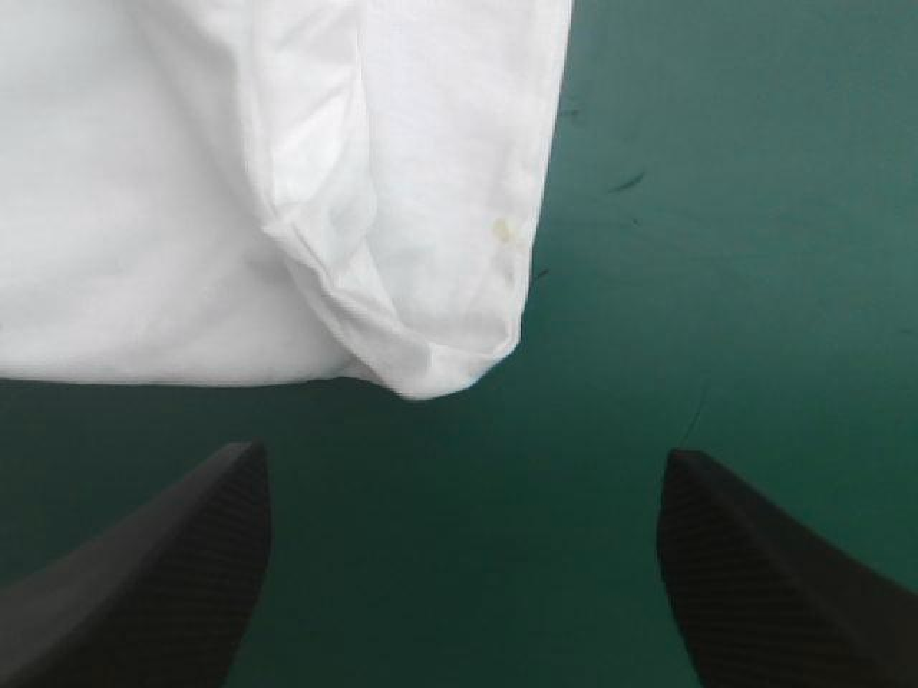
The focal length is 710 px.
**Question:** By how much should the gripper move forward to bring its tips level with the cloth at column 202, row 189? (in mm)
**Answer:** About 67 millimetres

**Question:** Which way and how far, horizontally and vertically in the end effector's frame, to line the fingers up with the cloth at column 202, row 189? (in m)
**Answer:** Left 0.063 metres and up 0.040 metres

